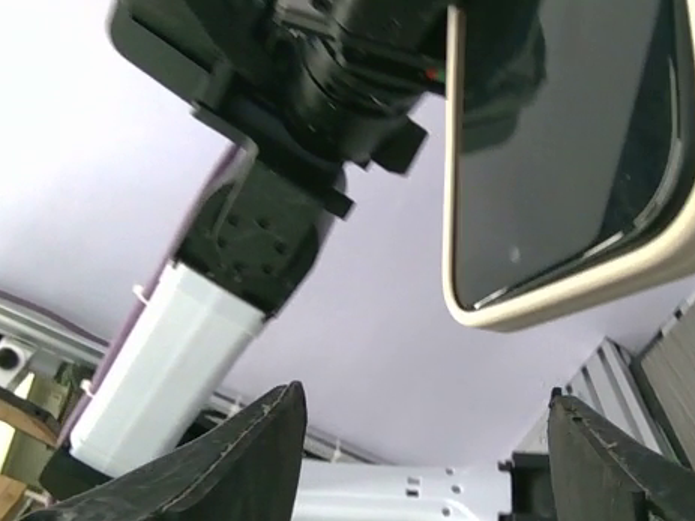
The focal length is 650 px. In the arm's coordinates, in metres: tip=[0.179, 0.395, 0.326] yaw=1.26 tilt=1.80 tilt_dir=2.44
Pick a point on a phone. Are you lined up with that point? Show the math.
Phone: pixel (611, 143)
Spot straight below the gripper: right of the picture
Gap right in the picture ~ 0.069 m (as if seen from straight overhead; perspective puts the point's pixel left of the landing spot)
Gap up in the picture ~ -0.031 m
Picture right, in the arm's axes = (cos(yaw), sin(yaw)) = (cos(1.26), sin(1.26)) = (0.306, 0.952)
Picture up, in the arm's axes = (-sin(yaw), cos(yaw)) = (-0.952, 0.306)
Move = gap right * picture right + gap up * picture up = 0.069 * (0.306, 0.952) + (-0.031) * (-0.952, 0.306) = (0.051, 0.056) m
New position = tip + move = (0.179, 0.395) + (0.051, 0.056) = (0.230, 0.451) m
Length of the move = sqrt(0.051**2 + 0.056**2) = 0.076 m
Lined up (within 0.02 m)? 0.076 >= 0.02, so no
